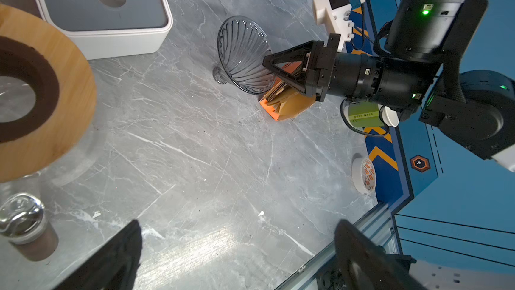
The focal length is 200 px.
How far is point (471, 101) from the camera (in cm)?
19.5
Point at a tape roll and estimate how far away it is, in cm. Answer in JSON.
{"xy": [11, 44], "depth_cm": 12.1}
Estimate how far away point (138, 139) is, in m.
0.26
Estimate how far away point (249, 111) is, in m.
0.38
